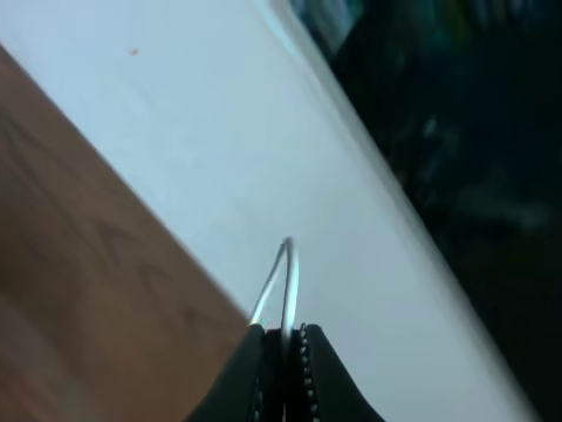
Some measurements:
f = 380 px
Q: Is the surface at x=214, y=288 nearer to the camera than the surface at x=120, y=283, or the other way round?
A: The surface at x=120, y=283.
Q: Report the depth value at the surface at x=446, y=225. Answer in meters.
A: 0.652m.
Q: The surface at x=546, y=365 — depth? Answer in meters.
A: 0.776m.
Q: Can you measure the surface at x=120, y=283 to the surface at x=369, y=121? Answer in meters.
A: 0.446m.
